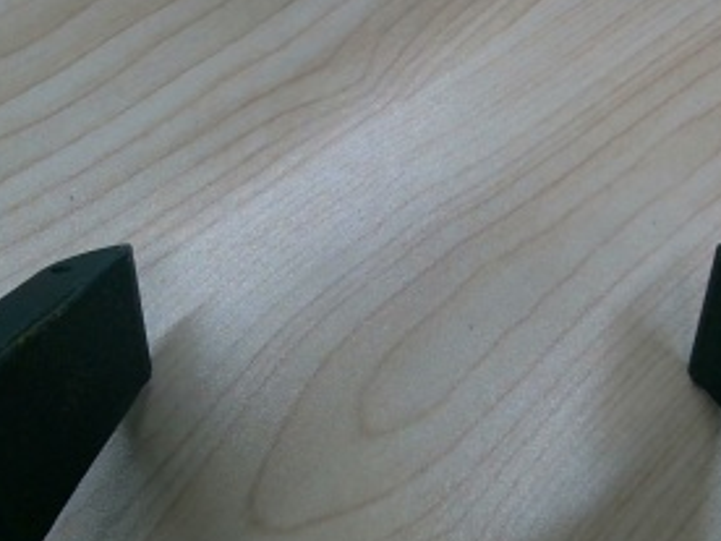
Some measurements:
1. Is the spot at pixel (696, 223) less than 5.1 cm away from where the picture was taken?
no
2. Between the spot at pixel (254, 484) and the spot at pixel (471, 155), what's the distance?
approx. 8.5 cm
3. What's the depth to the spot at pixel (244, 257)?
approx. 12.1 cm
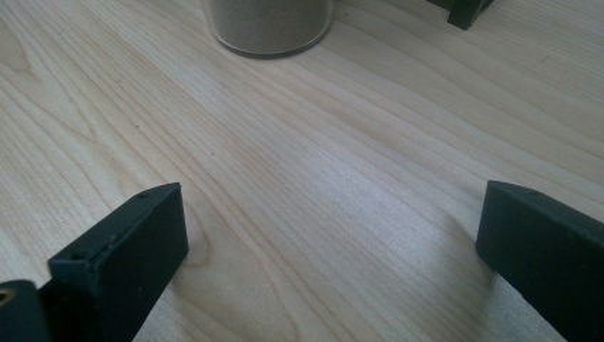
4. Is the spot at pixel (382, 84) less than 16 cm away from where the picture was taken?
yes
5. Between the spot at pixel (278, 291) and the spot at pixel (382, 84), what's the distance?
approx. 6.6 cm
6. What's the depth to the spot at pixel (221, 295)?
approx. 6.7 cm
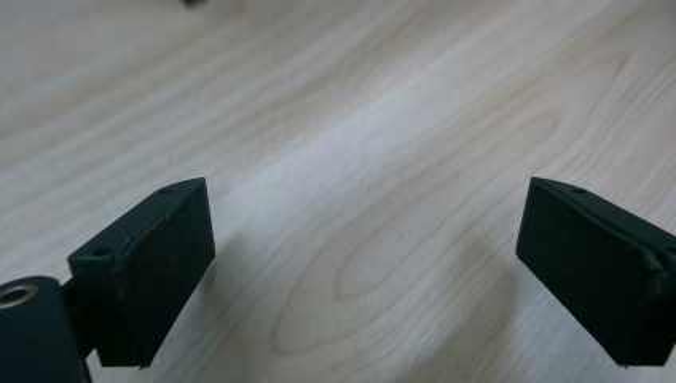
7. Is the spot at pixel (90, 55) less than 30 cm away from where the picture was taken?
yes
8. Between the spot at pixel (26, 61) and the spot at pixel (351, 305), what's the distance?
approx. 17.7 cm
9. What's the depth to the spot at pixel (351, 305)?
approx. 10.9 cm
